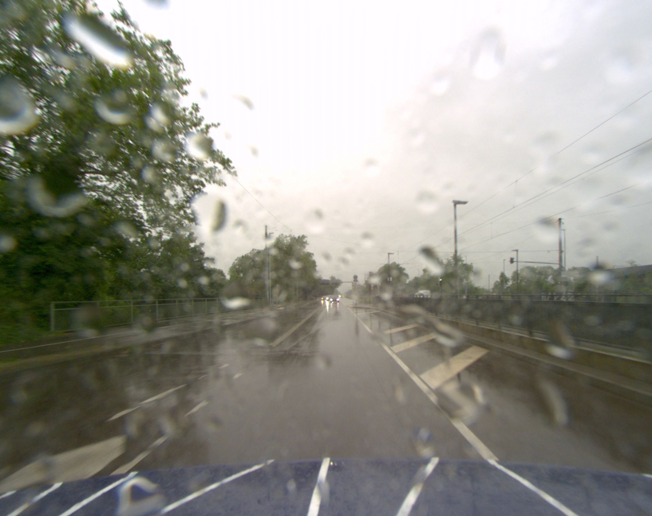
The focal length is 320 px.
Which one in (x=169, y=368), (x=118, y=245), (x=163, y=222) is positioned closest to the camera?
(x=169, y=368)

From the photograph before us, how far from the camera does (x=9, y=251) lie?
40.3ft

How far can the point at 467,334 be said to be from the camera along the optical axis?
1045cm

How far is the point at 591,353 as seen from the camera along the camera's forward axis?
5714 mm

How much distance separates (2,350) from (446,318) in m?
15.5

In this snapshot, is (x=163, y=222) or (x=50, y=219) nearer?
(x=50, y=219)

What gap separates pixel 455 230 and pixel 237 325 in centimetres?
1250

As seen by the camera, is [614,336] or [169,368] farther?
[169,368]

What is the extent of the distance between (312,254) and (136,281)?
4794cm

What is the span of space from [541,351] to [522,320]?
3.48 ft

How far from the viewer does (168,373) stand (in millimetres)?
7183

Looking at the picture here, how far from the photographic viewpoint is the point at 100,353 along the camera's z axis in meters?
9.41

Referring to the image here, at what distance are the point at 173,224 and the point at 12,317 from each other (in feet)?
27.1

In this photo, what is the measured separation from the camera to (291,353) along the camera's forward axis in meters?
9.03

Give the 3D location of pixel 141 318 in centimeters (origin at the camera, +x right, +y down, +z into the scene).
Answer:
(-1099, 364, 1888)

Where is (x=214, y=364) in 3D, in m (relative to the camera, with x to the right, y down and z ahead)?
(-2.88, 2.76, 8.00)

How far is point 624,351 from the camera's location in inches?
189

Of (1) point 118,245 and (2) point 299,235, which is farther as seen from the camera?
(2) point 299,235

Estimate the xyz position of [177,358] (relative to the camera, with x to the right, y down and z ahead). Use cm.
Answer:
(-435, 293, 908)

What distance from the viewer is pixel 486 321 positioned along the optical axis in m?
9.47

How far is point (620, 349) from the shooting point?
4.86 metres

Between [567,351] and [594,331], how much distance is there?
2.69ft

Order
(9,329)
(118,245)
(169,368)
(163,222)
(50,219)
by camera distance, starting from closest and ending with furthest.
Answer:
(169,368) → (9,329) → (50,219) → (118,245) → (163,222)
